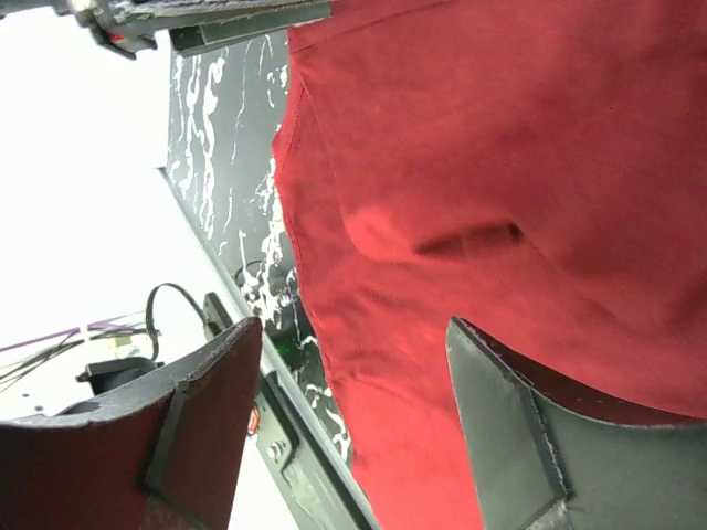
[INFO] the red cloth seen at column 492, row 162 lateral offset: Right: 2 in.
